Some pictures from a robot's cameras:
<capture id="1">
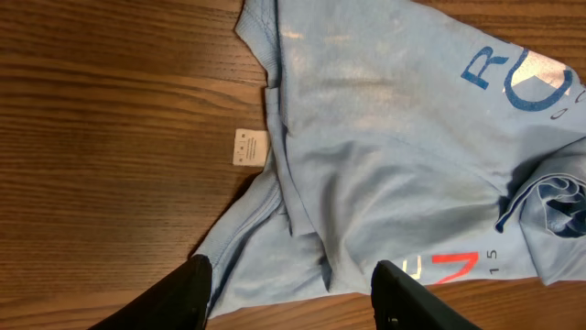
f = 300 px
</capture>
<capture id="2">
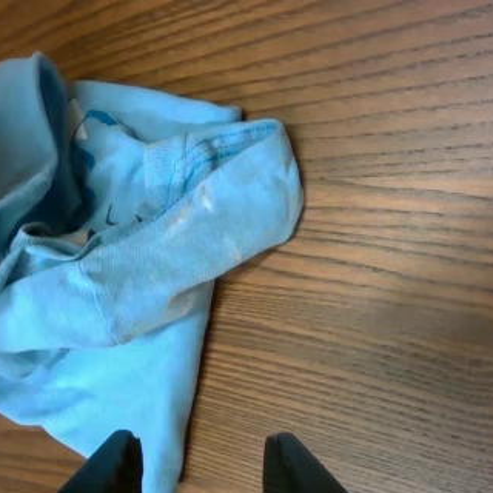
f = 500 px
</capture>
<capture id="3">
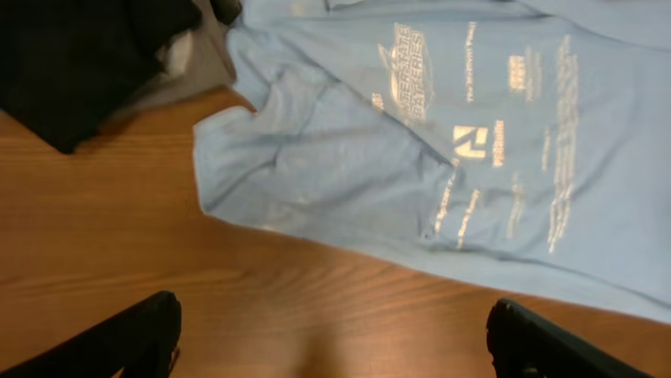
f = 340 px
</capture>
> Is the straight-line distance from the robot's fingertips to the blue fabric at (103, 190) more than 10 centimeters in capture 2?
yep
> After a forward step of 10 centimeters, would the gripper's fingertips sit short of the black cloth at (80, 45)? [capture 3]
yep
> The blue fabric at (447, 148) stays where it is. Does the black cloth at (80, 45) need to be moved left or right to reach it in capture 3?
right
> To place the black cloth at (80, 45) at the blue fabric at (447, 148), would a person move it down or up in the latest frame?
down
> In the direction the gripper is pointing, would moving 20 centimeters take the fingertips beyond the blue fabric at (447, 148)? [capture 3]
nope
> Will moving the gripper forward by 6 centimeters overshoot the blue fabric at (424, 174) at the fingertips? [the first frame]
nope
